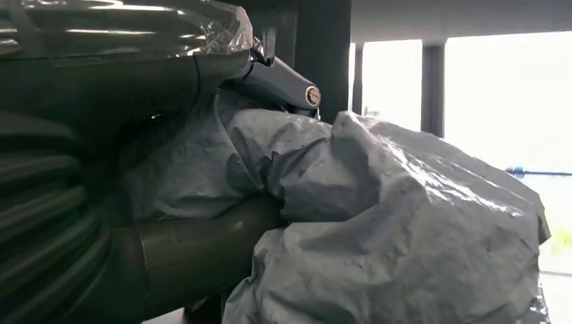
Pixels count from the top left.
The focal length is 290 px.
distance camera to the spot at column 414, row 108	1.94 meters.
distance camera to the spot at column 402, row 94	1.97 meters.
distance camera to the spot at column 380, row 82	2.02 meters.
